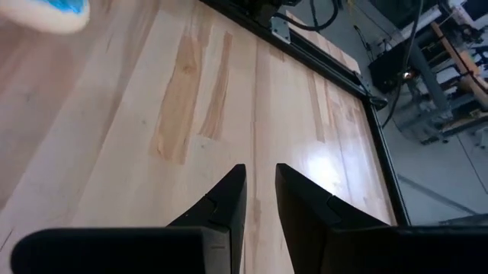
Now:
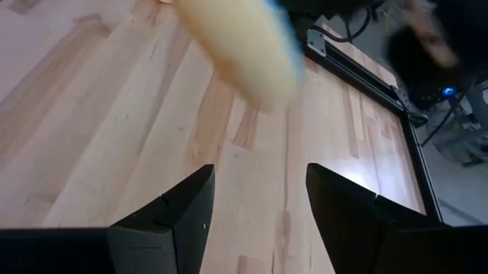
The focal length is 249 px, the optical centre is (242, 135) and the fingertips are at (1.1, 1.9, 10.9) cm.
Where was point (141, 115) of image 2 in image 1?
[99, 110]
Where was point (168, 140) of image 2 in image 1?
[131, 135]
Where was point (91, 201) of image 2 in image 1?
[48, 203]
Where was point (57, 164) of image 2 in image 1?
[4, 167]
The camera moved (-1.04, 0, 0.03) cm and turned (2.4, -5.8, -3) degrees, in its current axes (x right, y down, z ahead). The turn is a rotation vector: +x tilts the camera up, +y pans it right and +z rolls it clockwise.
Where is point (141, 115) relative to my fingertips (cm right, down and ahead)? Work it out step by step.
In image 1: (99, 110)
Lens distortion: small
With the camera's turn undone = (99, 110) rotated by (-2.4, 5.8, 3) degrees = (132, 115)
Parallax in x = 132 - 141 = -9 px, too small to triangulate
Estimated depth ≈ 27.8 cm
Right of the camera = (x - centre x) × depth / focal length = (141 - 242) × 27.8 / 249 = -11.3 cm
Down from the camera = (y - centre y) × depth / focal length = (115 - 135) × 27.8 / 249 = -2.2 cm
From the fingertips = (right, down, depth) - fingertips = (-11.3, -2.2, 27.8) - (1.1, 1.9, 10.9) = (-12.4, -4.1, 16.9) cm
Would closing now pinch that exact spot? no
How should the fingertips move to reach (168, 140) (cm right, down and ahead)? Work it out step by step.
In image 1: (131, 135)
Lens distortion: small
With the camera's turn undone = (131, 135) rotated by (-2.4, 5.8, 3) degrees = (160, 140)
Parallax in x = 160 - 168 = -8 px, too small to triangulate
Estimated depth ≈ 28.2 cm
Right of the camera = (x - centre x) × depth / focal length = (168 - 242) × 28.2 / 249 = -8.4 cm
Down from the camera = (y - centre y) × depth / focal length = (140 - 135) × 28.2 / 249 = 0.6 cm
From the fingertips = (right, down, depth) - fingertips = (-8.4, 0.6, 28.2) - (1.1, 1.9, 10.9) = (-9.5, -1.3, 17.3) cm
Would closing now pinch that exact spot? no
